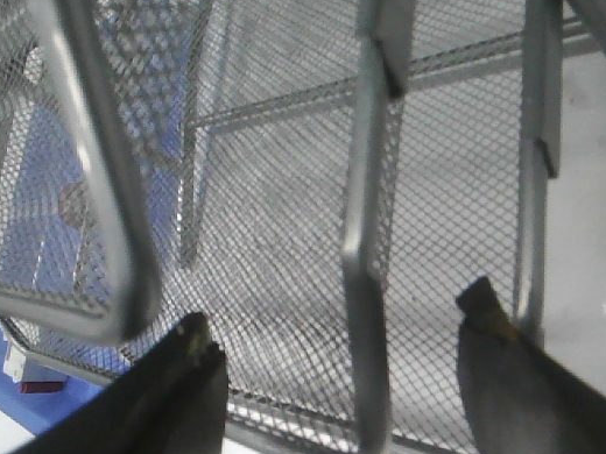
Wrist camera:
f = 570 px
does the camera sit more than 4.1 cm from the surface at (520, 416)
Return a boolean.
True
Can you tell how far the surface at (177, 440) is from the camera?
8.9 cm.
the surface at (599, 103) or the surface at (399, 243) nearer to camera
The surface at (599, 103).
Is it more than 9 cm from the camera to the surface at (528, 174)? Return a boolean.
True
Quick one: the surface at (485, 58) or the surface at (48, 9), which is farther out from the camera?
The surface at (485, 58).
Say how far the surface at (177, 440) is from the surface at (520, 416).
4.9 cm.
